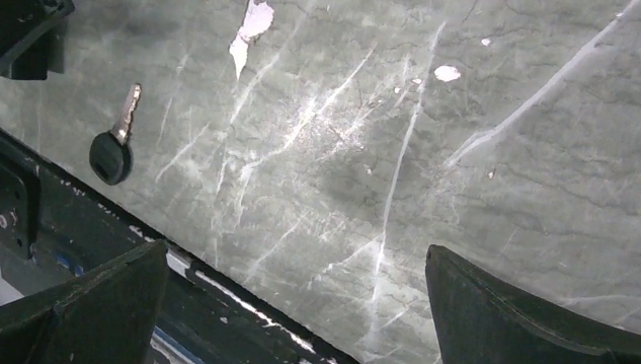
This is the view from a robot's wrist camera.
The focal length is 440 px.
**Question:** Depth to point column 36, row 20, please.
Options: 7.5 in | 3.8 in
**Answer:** 7.5 in

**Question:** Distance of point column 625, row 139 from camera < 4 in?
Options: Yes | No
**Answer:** No

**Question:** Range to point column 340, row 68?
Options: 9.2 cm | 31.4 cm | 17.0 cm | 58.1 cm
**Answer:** 17.0 cm

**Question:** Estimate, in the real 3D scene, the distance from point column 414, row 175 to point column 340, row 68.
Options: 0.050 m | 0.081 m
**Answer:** 0.050 m

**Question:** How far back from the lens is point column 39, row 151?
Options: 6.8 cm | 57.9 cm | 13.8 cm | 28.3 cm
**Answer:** 28.3 cm

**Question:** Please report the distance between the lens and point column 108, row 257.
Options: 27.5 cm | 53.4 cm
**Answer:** 27.5 cm

